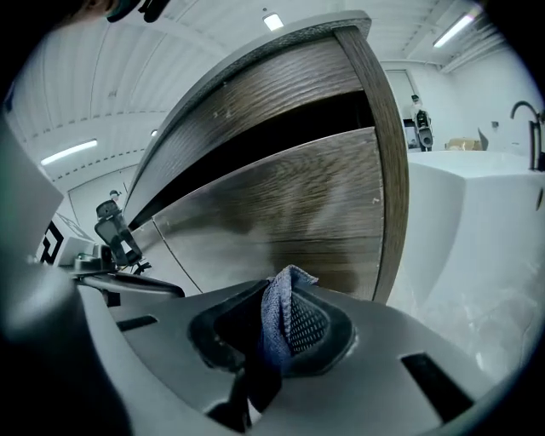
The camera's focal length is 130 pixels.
Q1. Please compare the spot at (205, 135) and the spot at (236, 276) and say which is nearer to the camera.
A1. the spot at (205, 135)

Q2. Compare the depth of the spot at (184, 228) and the blue cloth near (278, 314); which is closer to the camera?
A2. the blue cloth near (278, 314)

Q3. I want the depth gap: how far behind the spot at (306, 185) is the spot at (350, 284)?
A3. 2.6 centimeters

Q4. For this image, determine the depth of the spot at (192, 138).
A4. 9.9 centimeters

Q5. From where this photo was taken, how far away is the spot at (227, 193)?
A5. 11.6 centimeters

Q6. I need the actual distance from the spot at (192, 138) to the blue cloth near (278, 314), not the on-screen one.
A6. 16.6 centimeters

Q7. How far is it from the spot at (227, 193) over to the spot at (236, 276)?
A7. 12.6 centimeters

Q8. Tell me the distance between the spot at (350, 284) and the spot at (184, 228).
A8. 23.0 centimeters

